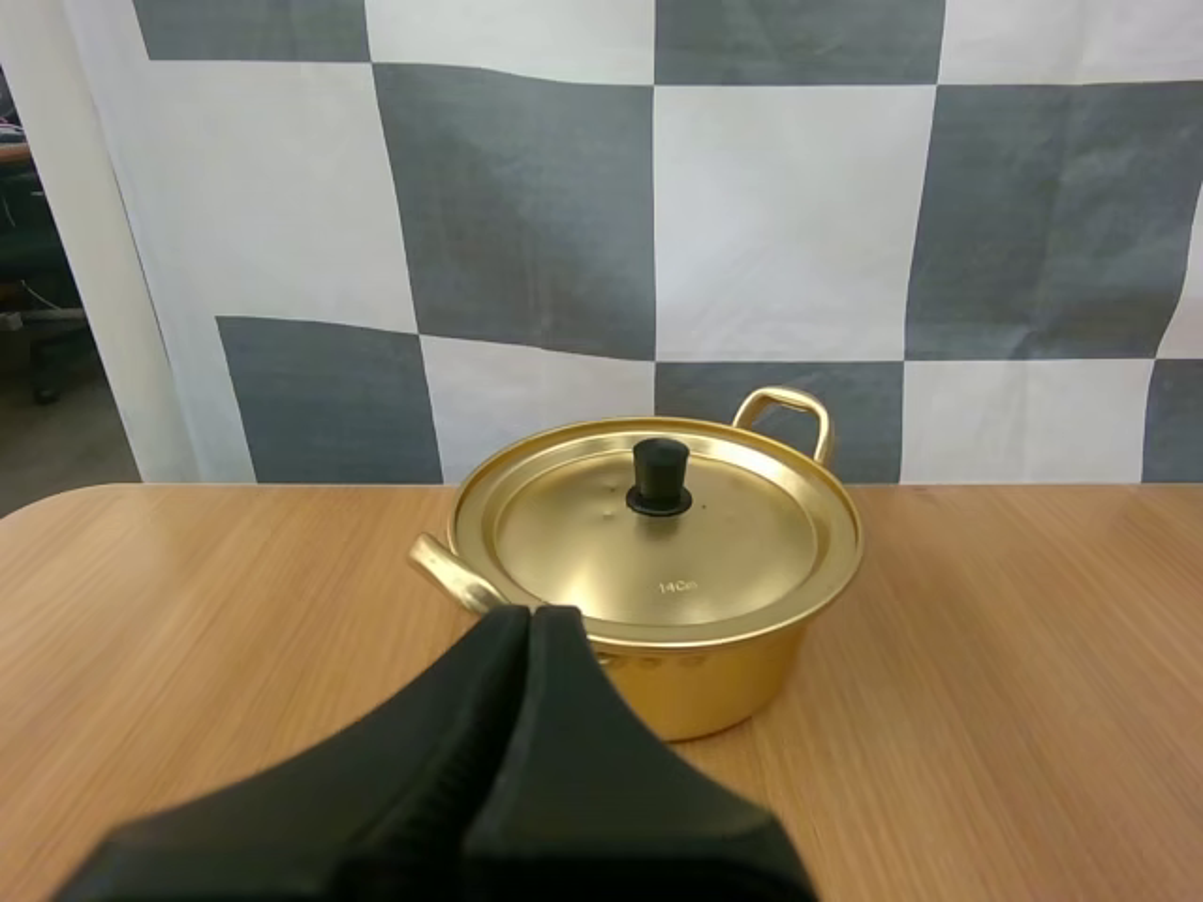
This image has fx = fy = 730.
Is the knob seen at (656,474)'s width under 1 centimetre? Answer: No.
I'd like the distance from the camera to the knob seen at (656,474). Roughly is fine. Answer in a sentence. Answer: The depth of the knob seen at (656,474) is 29 centimetres.
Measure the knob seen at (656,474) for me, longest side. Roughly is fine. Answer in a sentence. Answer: The longest visible dimension of the knob seen at (656,474) is 3 centimetres.
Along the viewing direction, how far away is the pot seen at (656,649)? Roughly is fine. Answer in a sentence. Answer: The z-distance from the camera to the pot seen at (656,649) is 24 centimetres.
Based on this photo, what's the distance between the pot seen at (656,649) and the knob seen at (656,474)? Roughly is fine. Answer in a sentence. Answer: A string stretched from the pot seen at (656,649) to the knob seen at (656,474) would measure 8 centimetres.
